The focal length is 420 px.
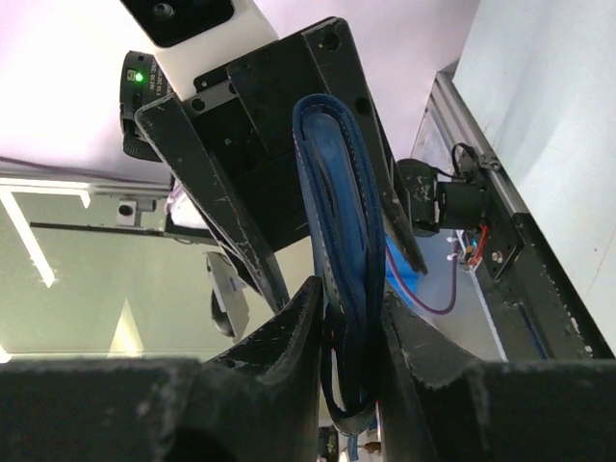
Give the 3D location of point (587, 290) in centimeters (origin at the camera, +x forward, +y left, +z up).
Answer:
(34.2, -24.9, -5.3)

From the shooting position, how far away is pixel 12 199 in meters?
0.86

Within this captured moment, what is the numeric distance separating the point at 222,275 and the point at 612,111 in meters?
0.64

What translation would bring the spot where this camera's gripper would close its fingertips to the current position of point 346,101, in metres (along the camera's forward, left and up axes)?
(0.043, -0.003, 0.078)

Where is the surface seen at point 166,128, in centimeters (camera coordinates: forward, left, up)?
(19.4, 6.3, 4.6)

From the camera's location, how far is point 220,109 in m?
0.21

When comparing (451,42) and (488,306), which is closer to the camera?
(488,306)

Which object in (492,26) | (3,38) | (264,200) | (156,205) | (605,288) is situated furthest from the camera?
(156,205)

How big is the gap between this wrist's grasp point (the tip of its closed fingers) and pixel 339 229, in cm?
4.3

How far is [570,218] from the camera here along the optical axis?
36.9 centimetres

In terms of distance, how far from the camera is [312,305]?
110 millimetres

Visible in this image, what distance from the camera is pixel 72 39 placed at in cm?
65.3

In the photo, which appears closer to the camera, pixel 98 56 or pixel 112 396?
pixel 112 396

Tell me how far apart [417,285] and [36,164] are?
751mm

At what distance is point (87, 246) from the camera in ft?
3.15

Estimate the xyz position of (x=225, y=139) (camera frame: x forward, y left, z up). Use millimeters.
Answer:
(216, 41, 47)

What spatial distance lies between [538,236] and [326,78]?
0.34 m

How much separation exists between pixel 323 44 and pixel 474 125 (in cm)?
46.7

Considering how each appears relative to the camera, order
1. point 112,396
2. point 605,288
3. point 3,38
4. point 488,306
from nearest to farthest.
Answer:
point 112,396
point 605,288
point 488,306
point 3,38

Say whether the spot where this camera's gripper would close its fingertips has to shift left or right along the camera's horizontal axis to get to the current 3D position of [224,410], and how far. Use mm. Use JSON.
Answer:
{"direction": "left", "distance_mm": 22}

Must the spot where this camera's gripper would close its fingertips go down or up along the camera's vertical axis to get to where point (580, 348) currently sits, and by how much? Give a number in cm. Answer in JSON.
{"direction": "down", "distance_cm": 8.8}

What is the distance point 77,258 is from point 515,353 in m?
0.93

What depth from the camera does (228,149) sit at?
0.22 meters

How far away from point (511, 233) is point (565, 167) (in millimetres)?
101

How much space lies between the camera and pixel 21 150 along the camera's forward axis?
80.3 centimetres

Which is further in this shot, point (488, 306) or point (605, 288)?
point (488, 306)

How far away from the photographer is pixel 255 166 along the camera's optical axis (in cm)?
22.2
